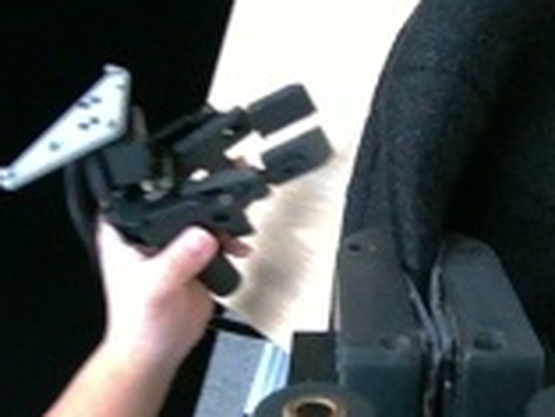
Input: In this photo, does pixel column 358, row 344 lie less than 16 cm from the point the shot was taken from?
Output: yes
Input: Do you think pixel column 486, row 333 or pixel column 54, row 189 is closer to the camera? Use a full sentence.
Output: Measured from the camera, the closer of pixel column 486, row 333 and pixel column 54, row 189 is pixel column 486, row 333.
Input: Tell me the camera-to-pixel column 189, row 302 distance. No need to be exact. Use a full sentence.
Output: Measured from the camera, pixel column 189, row 302 is 49 cm away.
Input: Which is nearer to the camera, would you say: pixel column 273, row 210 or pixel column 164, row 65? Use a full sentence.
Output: Comparing pixel column 273, row 210 with pixel column 164, row 65, the nearer to the camera is pixel column 273, row 210.
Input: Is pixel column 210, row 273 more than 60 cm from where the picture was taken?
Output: no
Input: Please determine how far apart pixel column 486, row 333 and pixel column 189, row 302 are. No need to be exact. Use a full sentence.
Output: Pixel column 486, row 333 and pixel column 189, row 302 sit about 42 cm from each other.
